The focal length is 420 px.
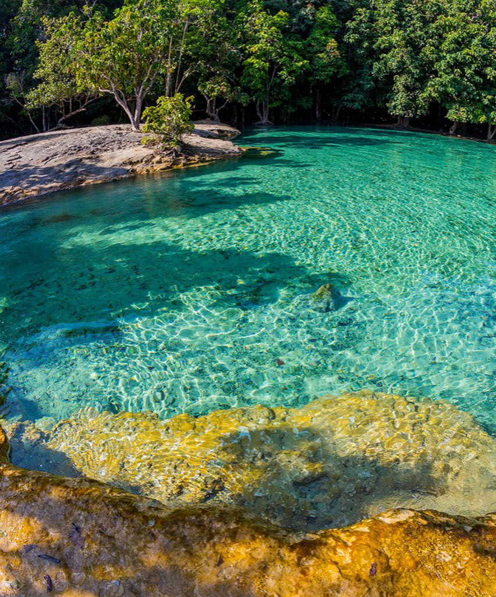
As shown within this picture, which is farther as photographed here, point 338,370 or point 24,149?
point 24,149

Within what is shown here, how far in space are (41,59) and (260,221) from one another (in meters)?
19.1

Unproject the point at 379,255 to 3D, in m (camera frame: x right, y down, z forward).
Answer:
(2.53, -0.82, 8.19)

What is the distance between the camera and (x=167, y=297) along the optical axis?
7.05 metres

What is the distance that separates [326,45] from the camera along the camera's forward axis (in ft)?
93.4

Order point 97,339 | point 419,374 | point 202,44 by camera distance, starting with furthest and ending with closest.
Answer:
point 202,44 > point 97,339 > point 419,374

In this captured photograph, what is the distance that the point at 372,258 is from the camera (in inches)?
318

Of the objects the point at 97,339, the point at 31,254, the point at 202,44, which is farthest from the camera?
the point at 202,44

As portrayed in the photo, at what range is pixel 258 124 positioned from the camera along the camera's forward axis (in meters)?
30.6

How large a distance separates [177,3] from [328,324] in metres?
21.4

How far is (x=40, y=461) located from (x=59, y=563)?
2124 mm

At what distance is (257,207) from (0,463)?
9428 mm

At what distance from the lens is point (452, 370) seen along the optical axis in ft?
17.1

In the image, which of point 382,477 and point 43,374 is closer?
point 382,477

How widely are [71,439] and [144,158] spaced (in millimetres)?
14140

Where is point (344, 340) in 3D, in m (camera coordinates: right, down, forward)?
(1.32, 0.57, 5.82)

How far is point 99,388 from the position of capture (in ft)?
16.7

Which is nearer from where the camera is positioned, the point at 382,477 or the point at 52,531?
the point at 52,531

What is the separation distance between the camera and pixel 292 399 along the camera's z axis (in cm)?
482

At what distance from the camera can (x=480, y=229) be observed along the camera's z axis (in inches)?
371

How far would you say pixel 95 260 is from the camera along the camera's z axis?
8.58m

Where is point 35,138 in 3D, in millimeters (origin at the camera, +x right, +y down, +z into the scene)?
(-9025, -6766, 18016)

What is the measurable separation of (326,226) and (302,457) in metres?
6.76
